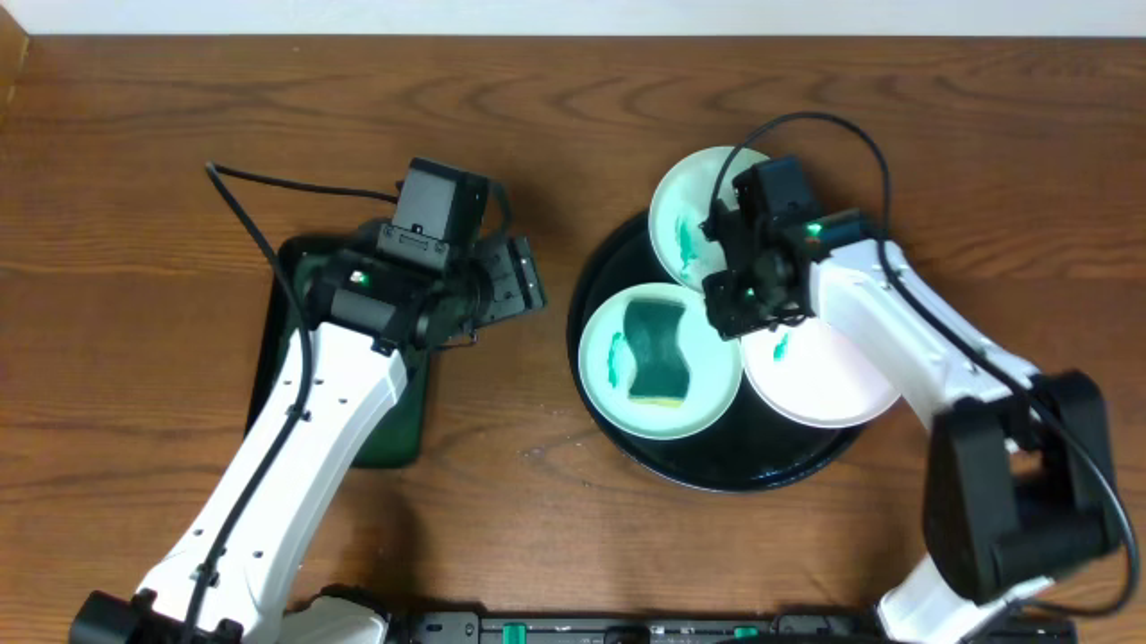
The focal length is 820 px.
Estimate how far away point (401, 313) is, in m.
0.493
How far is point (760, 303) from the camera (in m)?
0.761
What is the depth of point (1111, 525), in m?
0.466
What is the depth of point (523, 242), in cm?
68.8
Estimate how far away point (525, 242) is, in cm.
68.7
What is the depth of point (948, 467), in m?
0.463
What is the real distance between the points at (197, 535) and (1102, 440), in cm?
49.3
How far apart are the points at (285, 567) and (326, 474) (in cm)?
5.3
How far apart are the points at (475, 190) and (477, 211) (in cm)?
1.6
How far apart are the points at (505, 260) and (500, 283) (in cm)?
2.0
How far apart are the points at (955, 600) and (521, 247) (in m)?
0.414
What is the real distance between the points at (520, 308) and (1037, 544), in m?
0.392
